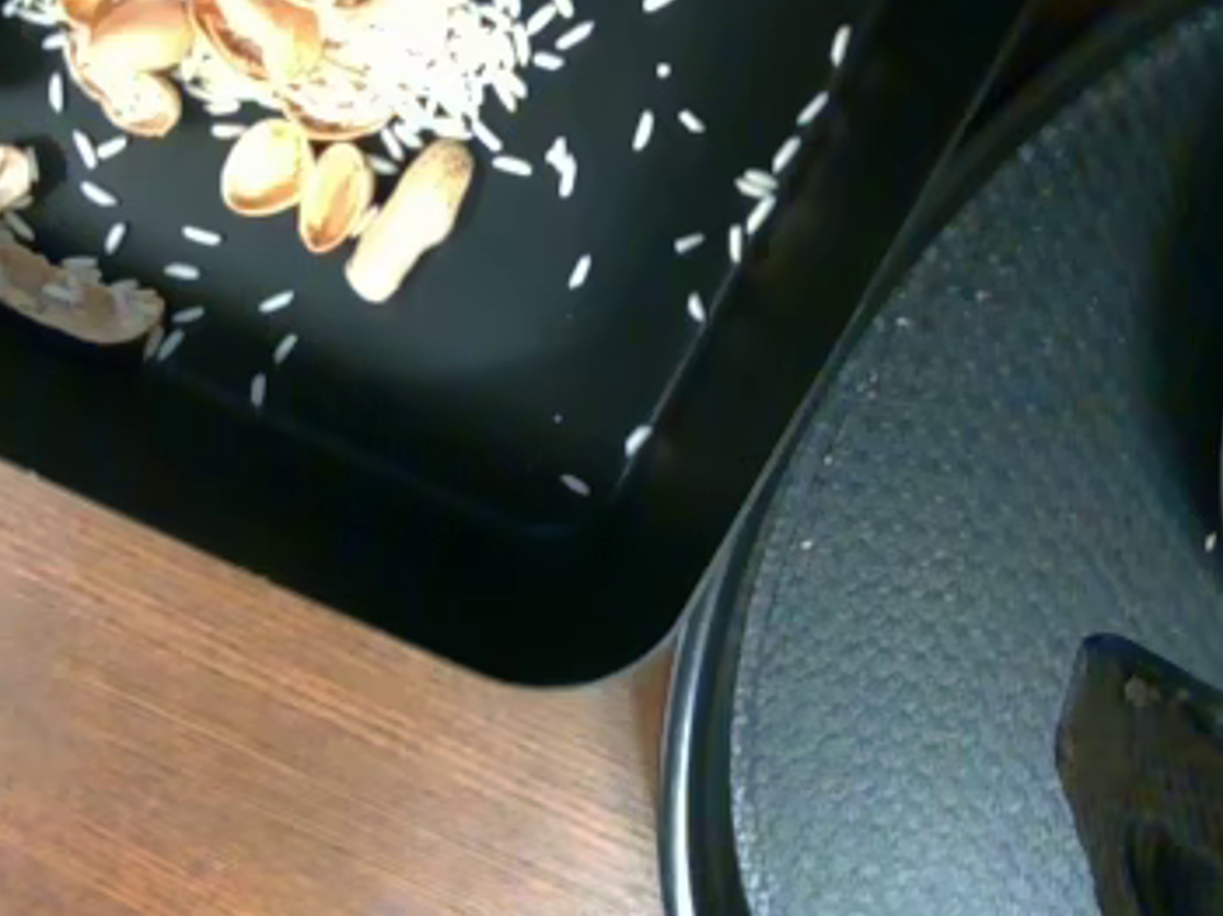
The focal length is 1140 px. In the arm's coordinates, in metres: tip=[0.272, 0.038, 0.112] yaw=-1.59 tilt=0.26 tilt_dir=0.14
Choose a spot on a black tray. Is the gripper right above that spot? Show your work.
Black tray: pixel (466, 393)
Spot straight below the gripper: (541, 356)
Offset right in the picture ≈ -0.014 m
Offset up in the picture ≈ -0.007 m
Picture right, in the arm's axes = (cos(yaw), sin(yaw)) = (cos(-1.59), sin(-1.59)) = (-0.019, -1.000)
Picture up, in the arm's axes = (-sin(yaw), cos(yaw)) = (1.000, -0.019)
Move = offset right * picture right + offset up * picture up = -0.014 * (-0.019, -1.000) + (-0.007) * (1.000, -0.019) = (-0.007, 0.014) m
Target = tip + move = (0.272, 0.038) + (-0.007, 0.014) = (0.265, 0.052) m
Distance to move = sqrt((-0.007)^2 + 0.014^2) = 0.016 m
Lined up (within 0.02 m)? 0.016 < 0.02, so yes
